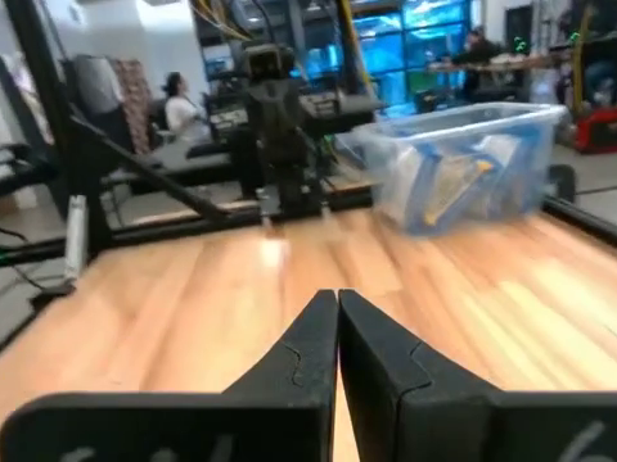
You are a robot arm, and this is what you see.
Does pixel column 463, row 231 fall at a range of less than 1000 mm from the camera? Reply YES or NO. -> YES
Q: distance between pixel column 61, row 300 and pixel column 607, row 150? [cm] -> 464.5
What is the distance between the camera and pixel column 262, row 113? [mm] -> 539
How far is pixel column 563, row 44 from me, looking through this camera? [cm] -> 434.1
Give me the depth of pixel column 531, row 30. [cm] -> 486.3
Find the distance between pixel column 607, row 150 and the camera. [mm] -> 3902
